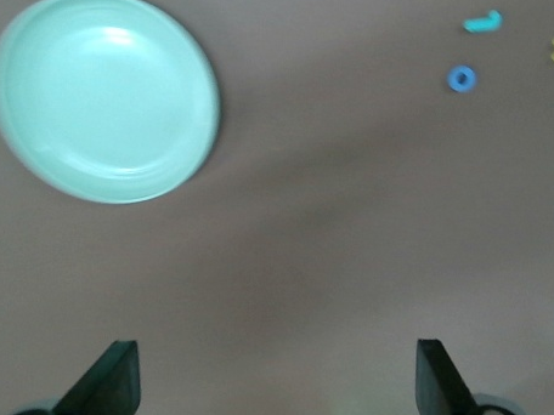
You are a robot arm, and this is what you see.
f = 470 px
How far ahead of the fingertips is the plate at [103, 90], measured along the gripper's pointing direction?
11.5 inches

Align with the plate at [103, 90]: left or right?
left

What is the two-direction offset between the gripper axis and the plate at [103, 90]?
7.3 inches left and 4.5 inches up

